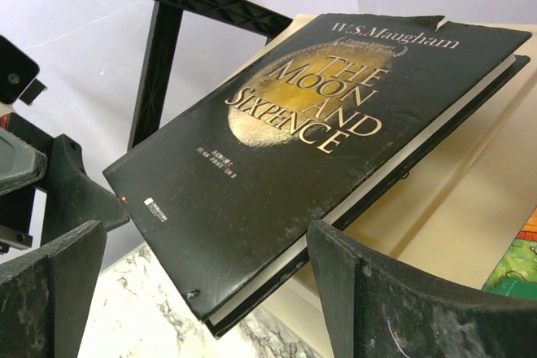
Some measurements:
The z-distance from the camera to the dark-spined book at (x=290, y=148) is 18.9 cm.
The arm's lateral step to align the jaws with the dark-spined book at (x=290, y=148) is 4.5 cm to the right.
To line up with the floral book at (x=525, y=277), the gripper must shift right.
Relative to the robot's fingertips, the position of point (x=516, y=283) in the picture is lower.
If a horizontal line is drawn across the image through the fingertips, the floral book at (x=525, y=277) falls below it.
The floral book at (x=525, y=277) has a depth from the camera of 11.0 cm.
